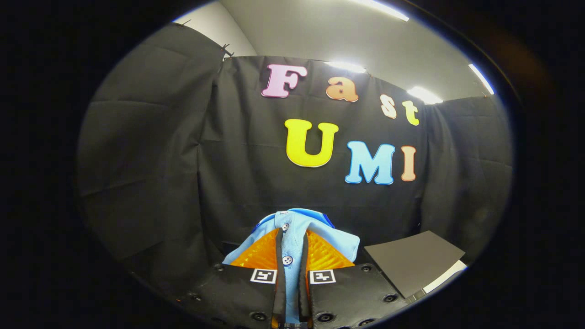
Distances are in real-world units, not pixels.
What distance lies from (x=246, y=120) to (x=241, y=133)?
3.57 inches

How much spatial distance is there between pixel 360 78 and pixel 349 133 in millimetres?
584

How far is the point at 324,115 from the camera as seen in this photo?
87.7 cm

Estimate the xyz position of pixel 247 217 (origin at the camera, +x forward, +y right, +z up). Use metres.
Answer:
(0.794, -0.284, -0.309)

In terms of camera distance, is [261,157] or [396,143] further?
[396,143]

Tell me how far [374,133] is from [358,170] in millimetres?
324

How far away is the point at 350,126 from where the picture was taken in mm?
894

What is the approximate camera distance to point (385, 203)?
0.908 m

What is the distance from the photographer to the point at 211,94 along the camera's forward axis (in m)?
0.674

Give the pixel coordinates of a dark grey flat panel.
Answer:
[411, 260]

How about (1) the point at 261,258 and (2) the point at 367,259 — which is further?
(2) the point at 367,259

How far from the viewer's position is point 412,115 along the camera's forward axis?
36.70 inches

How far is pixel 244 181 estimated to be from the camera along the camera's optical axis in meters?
0.782

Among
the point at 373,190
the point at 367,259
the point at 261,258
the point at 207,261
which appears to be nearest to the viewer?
the point at 261,258

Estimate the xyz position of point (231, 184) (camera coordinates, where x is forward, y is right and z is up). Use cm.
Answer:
(75.0, -34.5, -8.4)

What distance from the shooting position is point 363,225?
912mm

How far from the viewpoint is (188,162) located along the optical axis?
593mm

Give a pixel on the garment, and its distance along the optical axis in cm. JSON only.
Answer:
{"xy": [292, 228], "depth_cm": 12.6}

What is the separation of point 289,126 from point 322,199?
1.786ft
